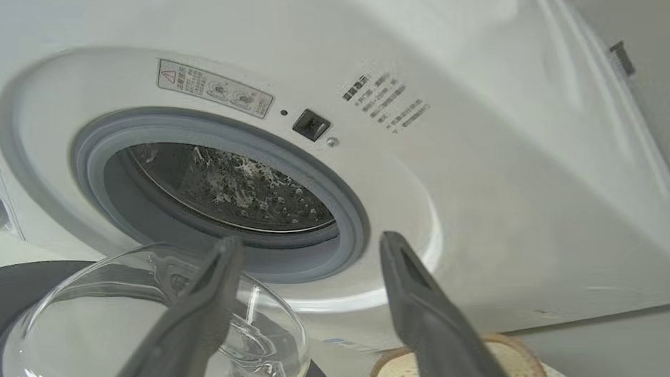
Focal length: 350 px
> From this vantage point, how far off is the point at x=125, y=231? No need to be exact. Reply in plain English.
436 mm, roughly.
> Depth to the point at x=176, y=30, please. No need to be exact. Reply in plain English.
Roughly 191 mm.
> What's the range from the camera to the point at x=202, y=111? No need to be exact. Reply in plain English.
Roughly 261 mm.
